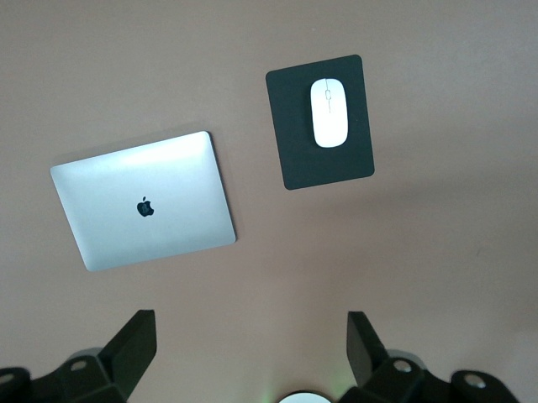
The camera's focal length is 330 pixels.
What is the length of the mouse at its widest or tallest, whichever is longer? 11.2 cm
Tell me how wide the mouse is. 5.8 cm
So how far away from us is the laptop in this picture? 60.1 cm
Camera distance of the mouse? 54.3 cm
